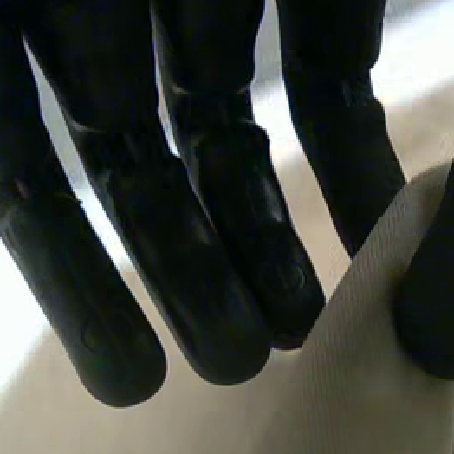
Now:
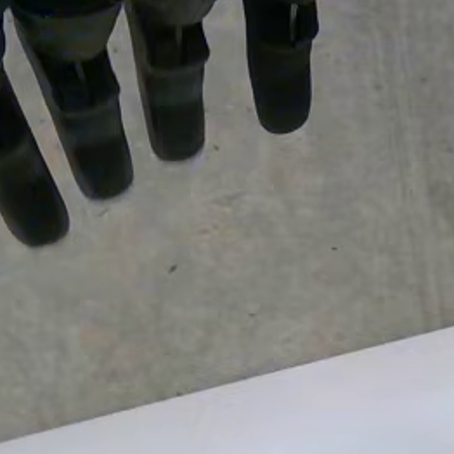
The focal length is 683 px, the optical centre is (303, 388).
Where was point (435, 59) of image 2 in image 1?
out of view
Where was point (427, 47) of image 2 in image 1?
out of view
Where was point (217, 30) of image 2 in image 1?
out of view
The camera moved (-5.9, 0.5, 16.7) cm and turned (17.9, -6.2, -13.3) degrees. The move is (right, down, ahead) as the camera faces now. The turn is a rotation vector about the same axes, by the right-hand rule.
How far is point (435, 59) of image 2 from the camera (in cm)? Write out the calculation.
Same point in image 1: out of view, so can't triangulate
Estimated depth ≈ 54.1 cm
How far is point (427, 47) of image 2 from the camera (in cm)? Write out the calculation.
Same point in image 1: out of view, so can't triangulate
Estimated depth ≈ 53.7 cm
